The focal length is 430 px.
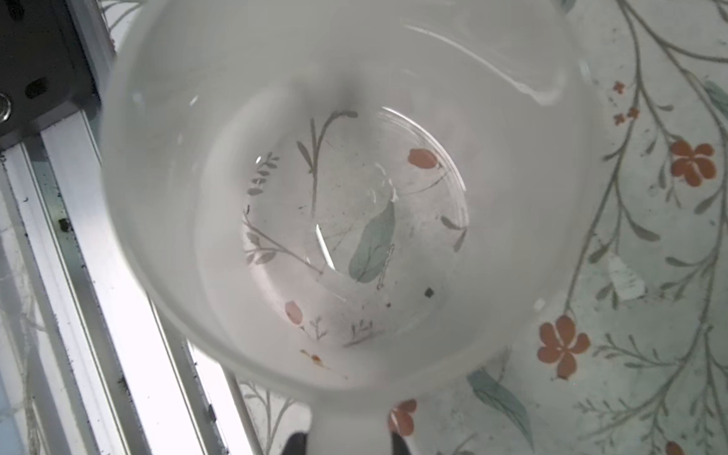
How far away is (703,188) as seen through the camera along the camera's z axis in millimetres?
150

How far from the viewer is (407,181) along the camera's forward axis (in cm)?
15.3

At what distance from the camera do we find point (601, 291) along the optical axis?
0.152 meters

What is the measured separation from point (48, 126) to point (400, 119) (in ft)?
0.476

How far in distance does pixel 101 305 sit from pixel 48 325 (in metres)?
0.023

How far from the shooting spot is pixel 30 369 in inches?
6.59

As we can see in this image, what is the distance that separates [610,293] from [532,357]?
0.112ft

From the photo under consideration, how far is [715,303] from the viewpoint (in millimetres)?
149

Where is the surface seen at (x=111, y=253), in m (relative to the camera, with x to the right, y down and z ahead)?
(-0.102, 0.009, 0.168)

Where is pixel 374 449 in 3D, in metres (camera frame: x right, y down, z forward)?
(0.002, 0.037, 0.078)

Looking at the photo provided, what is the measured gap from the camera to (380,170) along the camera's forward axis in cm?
15.3

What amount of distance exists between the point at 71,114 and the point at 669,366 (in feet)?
0.792

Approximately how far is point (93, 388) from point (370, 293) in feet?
0.386

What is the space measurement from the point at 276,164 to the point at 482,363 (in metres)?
0.099

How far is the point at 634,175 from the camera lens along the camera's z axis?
0.152 meters

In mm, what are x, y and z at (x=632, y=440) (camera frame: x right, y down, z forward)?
(91, 68, 150)

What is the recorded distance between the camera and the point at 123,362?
166mm

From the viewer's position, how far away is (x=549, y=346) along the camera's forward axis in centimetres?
15.3
